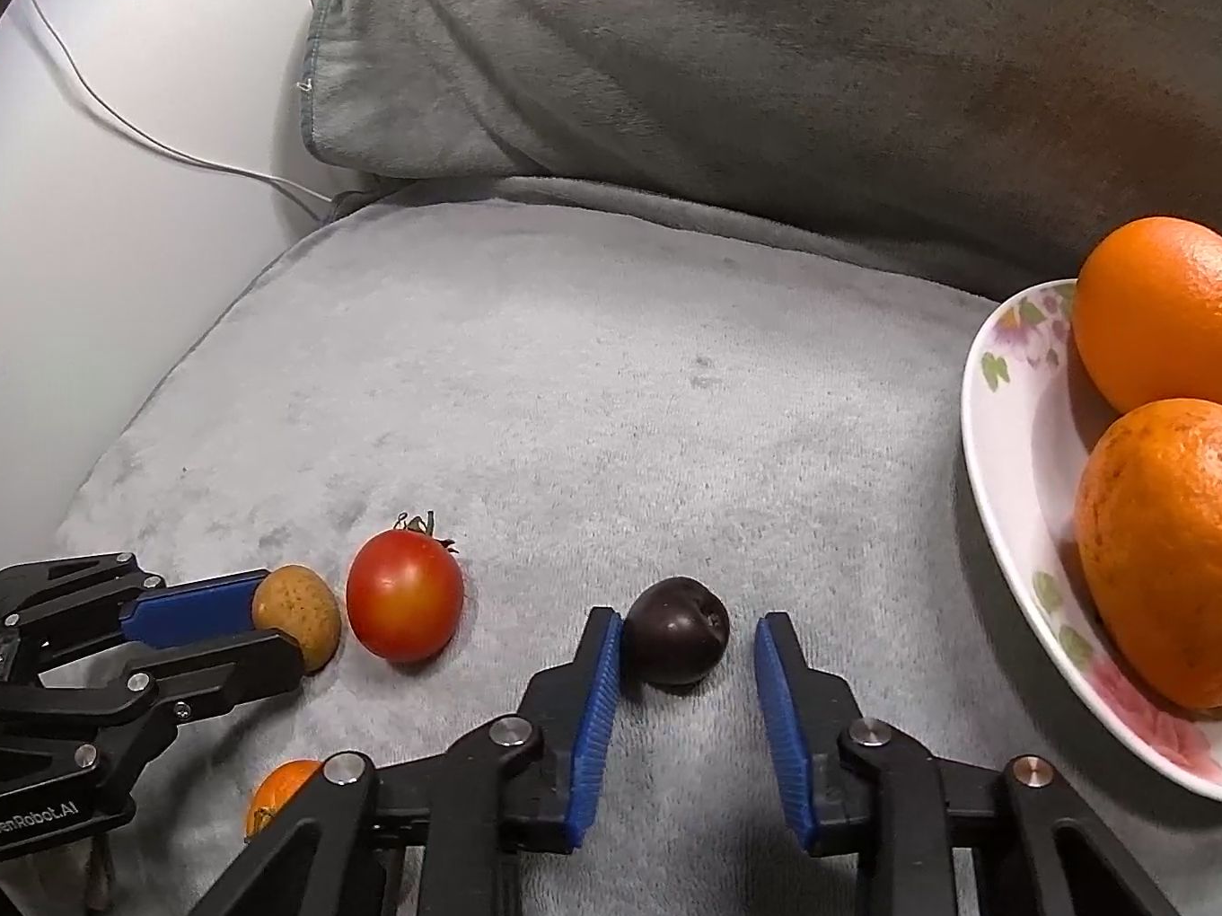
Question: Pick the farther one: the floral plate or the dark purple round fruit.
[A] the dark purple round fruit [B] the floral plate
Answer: [B]

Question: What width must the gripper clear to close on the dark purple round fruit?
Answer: 2.2 centimeters

